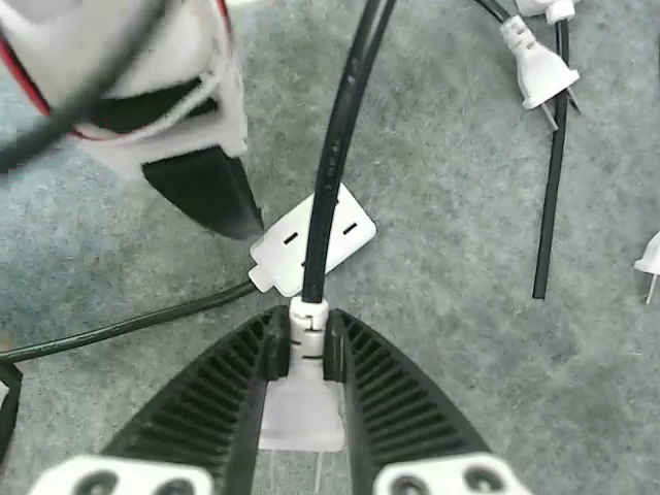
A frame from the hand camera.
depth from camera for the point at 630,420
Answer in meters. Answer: 0.217
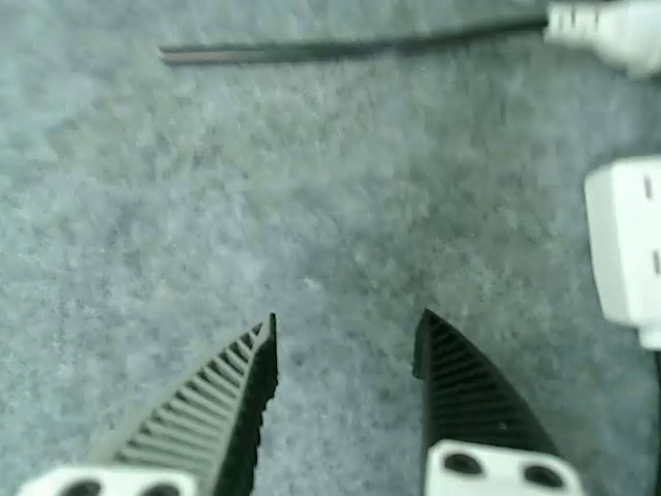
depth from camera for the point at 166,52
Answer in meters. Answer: 0.126
